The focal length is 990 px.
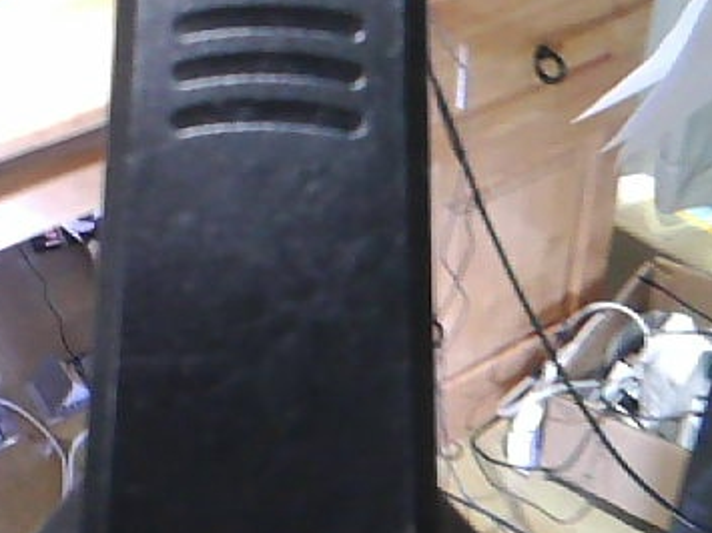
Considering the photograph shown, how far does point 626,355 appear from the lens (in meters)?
1.558

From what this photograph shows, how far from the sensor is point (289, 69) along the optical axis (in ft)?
0.339

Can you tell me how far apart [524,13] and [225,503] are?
3.733 ft

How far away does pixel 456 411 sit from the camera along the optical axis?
4.930 feet

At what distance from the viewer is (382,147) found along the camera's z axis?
102 mm

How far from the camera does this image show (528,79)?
123.1cm

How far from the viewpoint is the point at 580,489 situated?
1469 mm

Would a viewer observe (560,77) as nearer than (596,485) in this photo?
Yes

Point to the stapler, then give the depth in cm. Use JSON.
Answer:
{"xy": [265, 355], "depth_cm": 9.4}

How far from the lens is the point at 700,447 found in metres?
1.029

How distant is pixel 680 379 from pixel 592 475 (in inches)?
7.15

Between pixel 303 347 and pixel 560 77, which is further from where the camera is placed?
pixel 560 77

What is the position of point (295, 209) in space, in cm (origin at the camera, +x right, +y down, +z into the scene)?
(-0.6, -0.6, 9.9)

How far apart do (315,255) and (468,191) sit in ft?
3.903

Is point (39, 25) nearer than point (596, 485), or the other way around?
point (39, 25)

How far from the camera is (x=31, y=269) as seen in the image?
6.333 feet

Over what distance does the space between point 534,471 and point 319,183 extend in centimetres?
146.4

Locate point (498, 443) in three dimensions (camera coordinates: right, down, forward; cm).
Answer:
(21.6, 27.3, 154.2)
